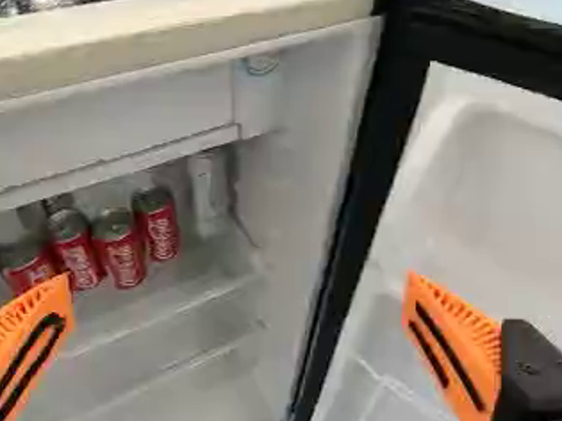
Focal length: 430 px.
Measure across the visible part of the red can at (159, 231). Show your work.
True size: about 10.6 cm
Opposite edges: (149, 187), (167, 260)
Size in the image = sqrt((167 - 149)^2 + (260 - 187)^2) = 75 px
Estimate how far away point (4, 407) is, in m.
0.131
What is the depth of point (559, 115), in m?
0.226
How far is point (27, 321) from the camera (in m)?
0.147
